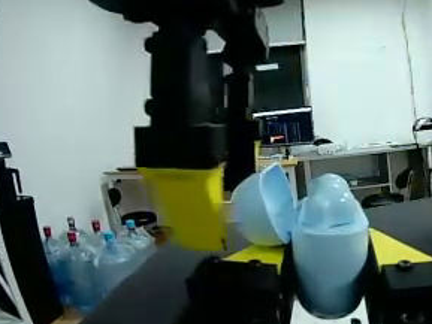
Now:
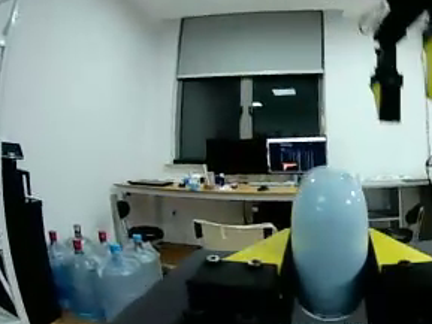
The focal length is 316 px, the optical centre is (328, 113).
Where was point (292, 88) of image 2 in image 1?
[274, 63]
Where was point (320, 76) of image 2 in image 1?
[302, 47]
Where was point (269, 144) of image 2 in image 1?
[255, 118]
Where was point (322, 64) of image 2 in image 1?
[303, 36]
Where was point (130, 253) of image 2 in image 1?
[124, 239]
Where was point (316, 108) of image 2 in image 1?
[299, 79]
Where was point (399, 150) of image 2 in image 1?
[385, 116]
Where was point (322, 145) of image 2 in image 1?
[307, 116]
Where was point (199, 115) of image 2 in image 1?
hidden
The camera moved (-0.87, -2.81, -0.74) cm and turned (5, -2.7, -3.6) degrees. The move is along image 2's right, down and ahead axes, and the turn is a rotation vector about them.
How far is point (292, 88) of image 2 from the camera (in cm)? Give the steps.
Match in image 1: (274, 63)
Lens distortion: small
Corrected for the turn = (274, 63) rotated by (-5, 2.7, 3.6) degrees = (292, 88)
Disparity in x = 292 - 292 = 0 px, too small to triangulate
Estimated depth ≈ 321.7 cm
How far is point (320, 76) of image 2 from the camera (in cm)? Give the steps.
Match in image 1: (302, 47)
Lens distortion: small
Corrected for the turn = (302, 47) rotated by (-5, 2.7, 3.6) degrees = (320, 74)
Disparity in y = 74 - 76 = -2 px, too small to triangulate
Estimated depth ≈ 319.2 cm
